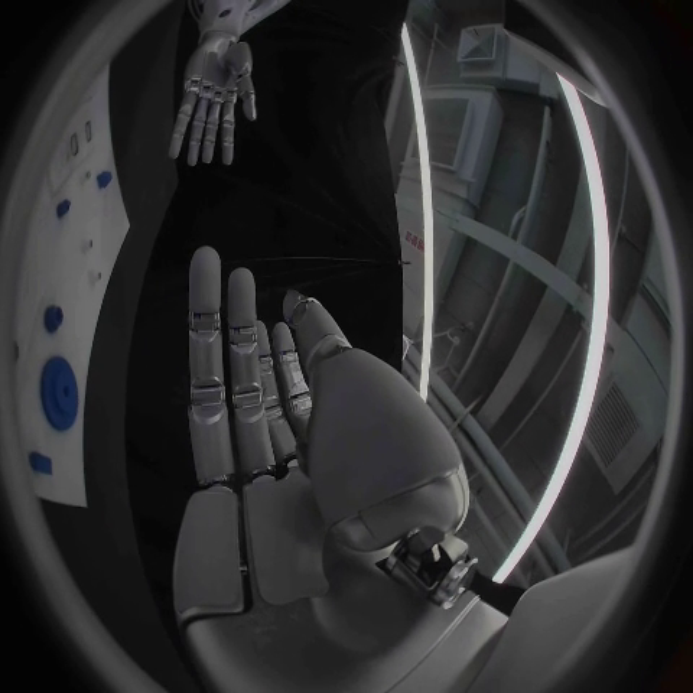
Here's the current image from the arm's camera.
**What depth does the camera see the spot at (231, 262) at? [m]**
0.651 m

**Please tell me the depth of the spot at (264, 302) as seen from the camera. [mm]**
750 mm

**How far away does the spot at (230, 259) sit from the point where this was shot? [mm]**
646 mm

